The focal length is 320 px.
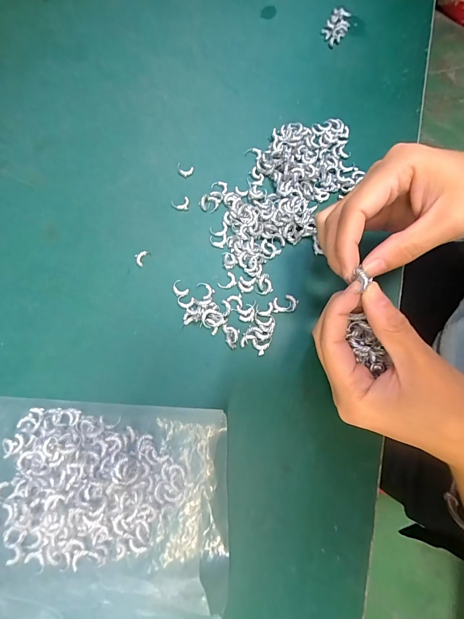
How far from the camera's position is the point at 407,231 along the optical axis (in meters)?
0.181

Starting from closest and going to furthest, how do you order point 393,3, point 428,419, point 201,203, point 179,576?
point 428,419 < point 179,576 < point 201,203 < point 393,3

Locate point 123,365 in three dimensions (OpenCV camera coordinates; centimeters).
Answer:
(-8.6, 4.4, 25.3)

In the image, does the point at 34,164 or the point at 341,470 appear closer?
the point at 341,470

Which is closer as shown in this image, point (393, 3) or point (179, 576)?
point (179, 576)

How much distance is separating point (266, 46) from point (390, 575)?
1.145 metres

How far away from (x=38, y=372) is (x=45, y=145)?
223 mm

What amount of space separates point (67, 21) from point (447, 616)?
139.1 cm

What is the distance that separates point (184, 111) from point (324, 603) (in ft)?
1.413

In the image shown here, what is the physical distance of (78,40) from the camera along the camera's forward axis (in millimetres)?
355

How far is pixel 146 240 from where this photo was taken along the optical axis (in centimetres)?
28.4

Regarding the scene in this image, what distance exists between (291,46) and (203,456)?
1.373ft

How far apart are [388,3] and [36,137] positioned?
0.407 meters

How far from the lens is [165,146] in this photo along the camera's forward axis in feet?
1.026

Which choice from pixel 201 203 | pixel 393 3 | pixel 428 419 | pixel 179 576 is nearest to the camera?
pixel 428 419

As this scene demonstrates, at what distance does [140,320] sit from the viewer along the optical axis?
0.266 m

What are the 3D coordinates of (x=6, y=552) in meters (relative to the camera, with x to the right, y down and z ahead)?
(-0.154, 0.166, 0.218)

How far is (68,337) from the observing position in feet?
0.858

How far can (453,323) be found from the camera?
0.344 meters

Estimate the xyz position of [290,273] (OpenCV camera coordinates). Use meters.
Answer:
(0.051, -0.031, 0.275)

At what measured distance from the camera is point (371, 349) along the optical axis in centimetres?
19.3

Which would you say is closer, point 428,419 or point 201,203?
point 428,419

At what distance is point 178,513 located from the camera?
0.745 feet
